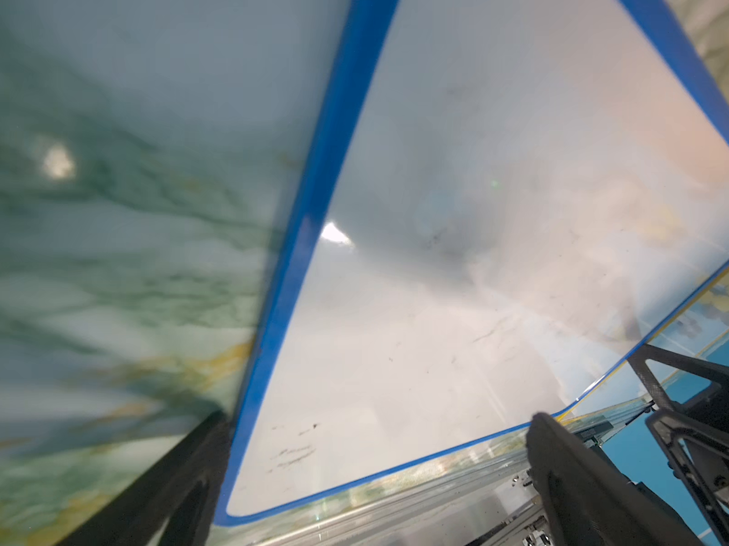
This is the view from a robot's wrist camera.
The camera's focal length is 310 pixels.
Prompt: What is the true 3D distance from the spot at pixel (382,229) to the spot at pixel (714,97)?
Response: Around 4.5 in

Prompt: Tell which is farther away: the spot at pixel (382,229) or the spot at pixel (130,108).
Response: The spot at pixel (382,229)

Prompt: What's the range from the camera to the spot at pixel (298,348)?
Response: Around 3.7 in

